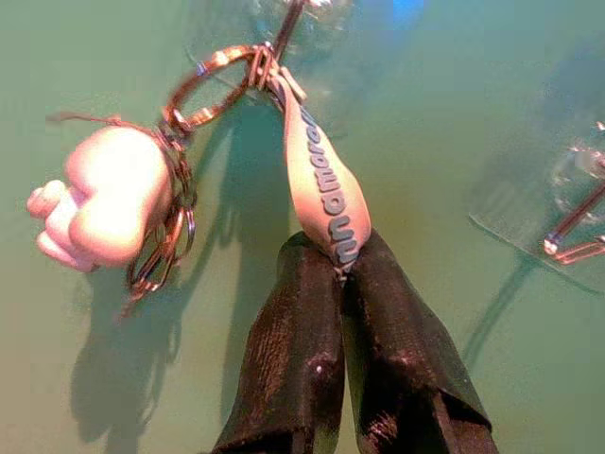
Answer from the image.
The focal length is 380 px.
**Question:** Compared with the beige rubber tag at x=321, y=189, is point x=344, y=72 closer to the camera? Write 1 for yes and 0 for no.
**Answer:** 0

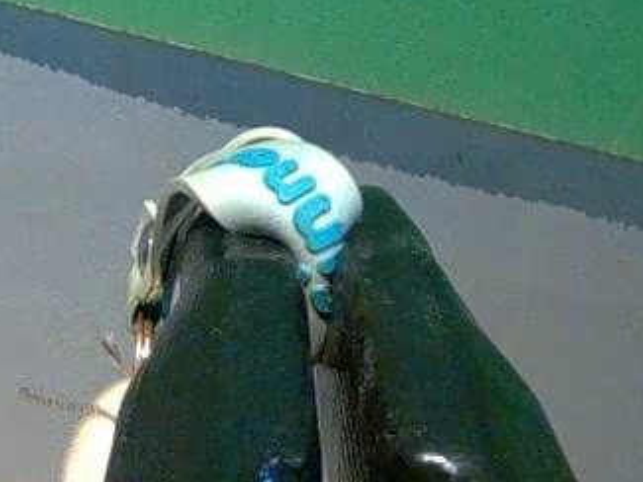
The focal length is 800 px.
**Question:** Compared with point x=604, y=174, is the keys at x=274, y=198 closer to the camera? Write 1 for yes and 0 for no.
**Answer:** 1

